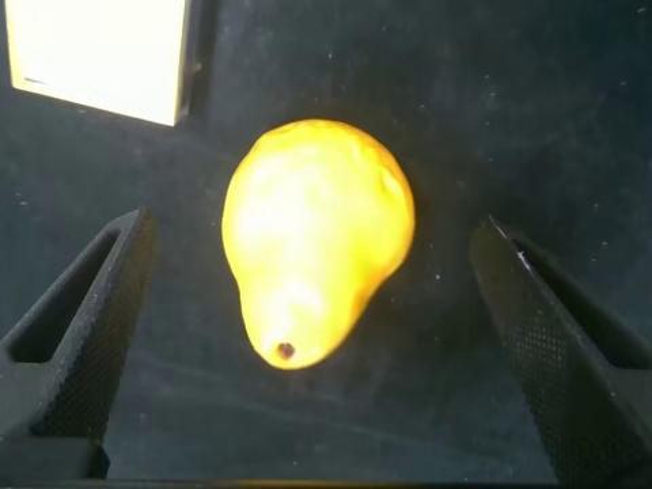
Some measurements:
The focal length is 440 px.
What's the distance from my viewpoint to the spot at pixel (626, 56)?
0.16 m
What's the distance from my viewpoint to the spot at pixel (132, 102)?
0.15 m
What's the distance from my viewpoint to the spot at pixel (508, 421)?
0.25 m
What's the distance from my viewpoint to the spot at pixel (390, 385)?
0.24 m
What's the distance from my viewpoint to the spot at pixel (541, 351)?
0.10 m
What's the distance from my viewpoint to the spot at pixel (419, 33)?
0.15 m
